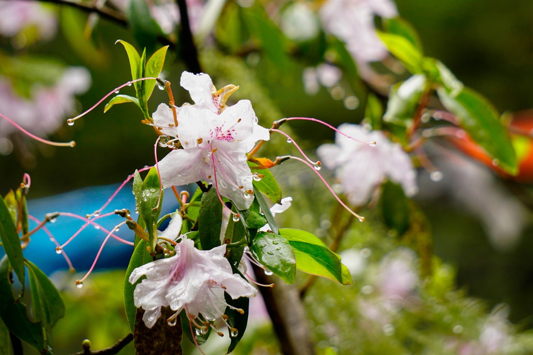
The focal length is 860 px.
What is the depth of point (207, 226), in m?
0.312
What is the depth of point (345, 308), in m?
0.582
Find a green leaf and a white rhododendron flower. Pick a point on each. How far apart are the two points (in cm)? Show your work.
Green leaf: pixel (3, 225), depth ≈ 33.2 cm
White rhododendron flower: pixel (210, 140), depth ≈ 31.4 cm
Difference in the image plane ≈ 8.9 cm
Depth difference = 33.2 - 31.4 = 1.8 cm
Distance = √(difference in the image plane² + depth difference²) = √(8.9² + 1.8²) = 9.1 cm
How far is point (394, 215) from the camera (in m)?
0.496
